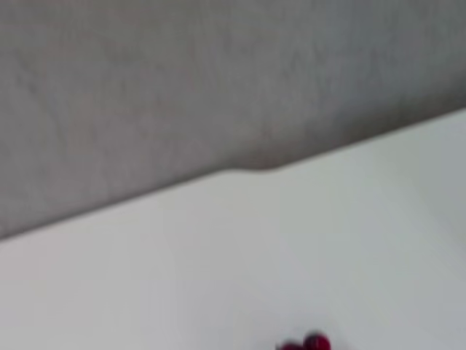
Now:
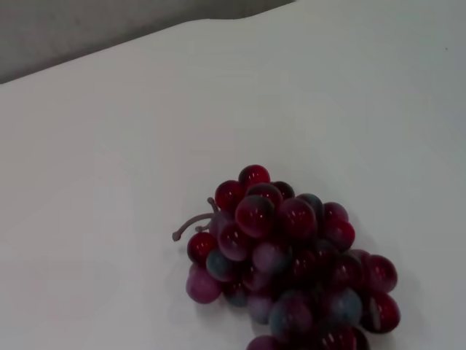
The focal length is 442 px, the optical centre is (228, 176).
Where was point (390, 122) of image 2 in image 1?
[388, 259]
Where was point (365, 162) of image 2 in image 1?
[369, 294]
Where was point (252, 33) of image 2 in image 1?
[270, 174]
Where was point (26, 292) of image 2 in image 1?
out of view
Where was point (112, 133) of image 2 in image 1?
[158, 260]
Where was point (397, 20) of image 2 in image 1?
[388, 168]
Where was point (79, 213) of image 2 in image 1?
[134, 334]
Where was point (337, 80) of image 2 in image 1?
[342, 220]
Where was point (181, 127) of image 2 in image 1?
[216, 257]
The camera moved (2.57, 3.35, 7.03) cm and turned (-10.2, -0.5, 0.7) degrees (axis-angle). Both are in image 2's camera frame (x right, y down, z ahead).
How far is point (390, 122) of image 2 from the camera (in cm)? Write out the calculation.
In image 1: (388, 259)
Lens distortion: small
Without the rotation = (388, 259) rotated by (10.2, 0.5, -0.7) degrees = (390, 178)
Parallax in y = 178 − 122 = 56 px
Pixels from centre = 178 − 176 = 2 px
Depth = (focal length × move down − pixels from centre × move ahead) / parallax = (442 × 3.35 − 2 × 7.03) / 56 = (1480.7 − 14.06) / 56 = 1466.64 / 56 = 26.2 cm
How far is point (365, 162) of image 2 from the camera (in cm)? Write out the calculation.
In image 1: (369, 294)
Lens distortion: small
Without the rotation = (369, 294) rotated by (10.2, 0.5, -0.7) degrees = (370, 211)
Parallax in y = 211 − 162 = 49 px
Pixels from centre = 211 − 176 = 35 px
Depth = (focal length × move down − pixels from centre × move ahead) / parallax = (442 × 3.35 − 35 × 7.03) / 49 = (1480.7 − 246.05) / 49 = 1234.65 / 49 = 25.2 cm
